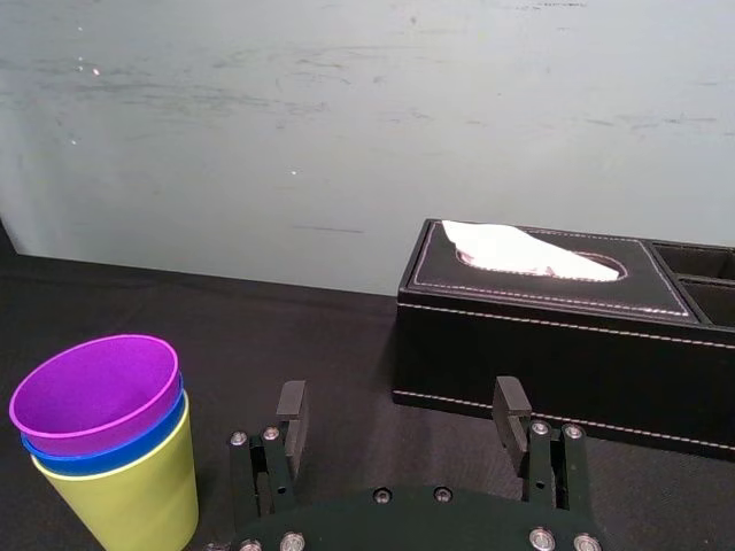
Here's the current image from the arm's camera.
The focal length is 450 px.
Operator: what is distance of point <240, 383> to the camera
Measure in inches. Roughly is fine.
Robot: 14in.
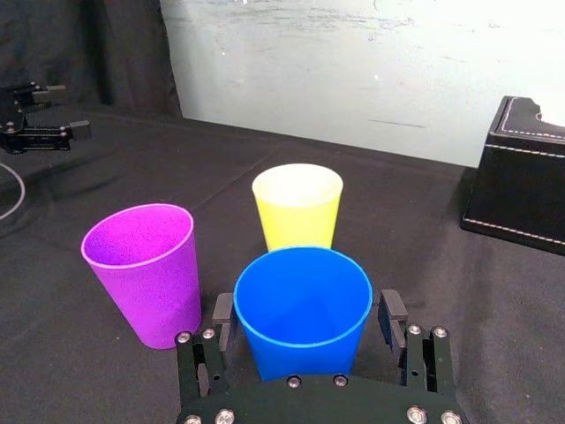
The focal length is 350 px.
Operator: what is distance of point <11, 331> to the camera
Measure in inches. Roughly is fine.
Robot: 10in.
